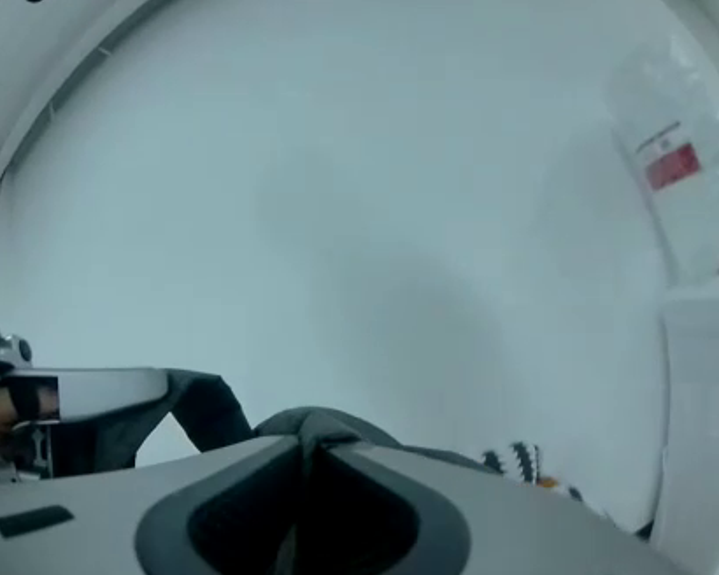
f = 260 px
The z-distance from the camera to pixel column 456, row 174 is 570 mm.
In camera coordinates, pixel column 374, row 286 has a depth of 573 mm.
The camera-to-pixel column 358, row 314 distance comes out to 572 mm.
